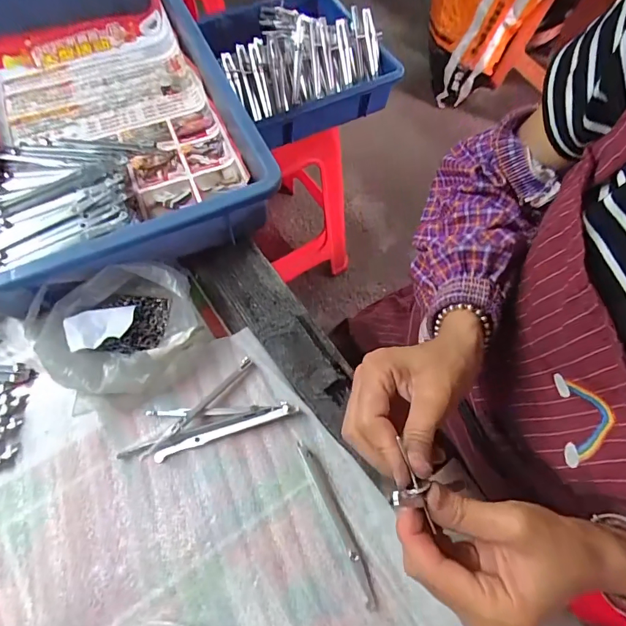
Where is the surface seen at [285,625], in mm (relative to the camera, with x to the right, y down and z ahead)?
(-19, 223, 298)

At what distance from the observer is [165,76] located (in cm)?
52.1

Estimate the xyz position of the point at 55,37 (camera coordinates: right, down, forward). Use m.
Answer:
(-0.328, -0.351, 0.532)

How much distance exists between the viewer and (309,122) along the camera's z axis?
26.50 inches

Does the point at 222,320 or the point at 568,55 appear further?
the point at 222,320

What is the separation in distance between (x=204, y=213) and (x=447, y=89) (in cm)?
134.7

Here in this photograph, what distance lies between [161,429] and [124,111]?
0.383 m

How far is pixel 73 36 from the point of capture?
0.536 m

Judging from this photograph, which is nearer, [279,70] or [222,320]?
[222,320]

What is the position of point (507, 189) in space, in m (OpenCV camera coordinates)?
(0.167, -0.106, 0.359)

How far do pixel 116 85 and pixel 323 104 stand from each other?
11.45 inches

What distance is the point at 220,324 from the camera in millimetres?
398

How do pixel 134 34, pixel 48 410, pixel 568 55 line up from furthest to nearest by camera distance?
pixel 134 34 → pixel 48 410 → pixel 568 55

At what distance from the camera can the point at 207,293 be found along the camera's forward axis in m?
0.410

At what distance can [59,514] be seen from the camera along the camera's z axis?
320 millimetres

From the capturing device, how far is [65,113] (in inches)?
19.38

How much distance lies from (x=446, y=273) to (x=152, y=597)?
1.079ft

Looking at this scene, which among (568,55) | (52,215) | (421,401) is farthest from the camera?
(52,215)

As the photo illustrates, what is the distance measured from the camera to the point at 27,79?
511 millimetres

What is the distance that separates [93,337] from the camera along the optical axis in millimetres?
351

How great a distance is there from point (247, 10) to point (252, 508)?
0.765 m

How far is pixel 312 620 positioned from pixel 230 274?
30.3 cm

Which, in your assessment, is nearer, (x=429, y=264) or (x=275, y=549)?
(x=275, y=549)
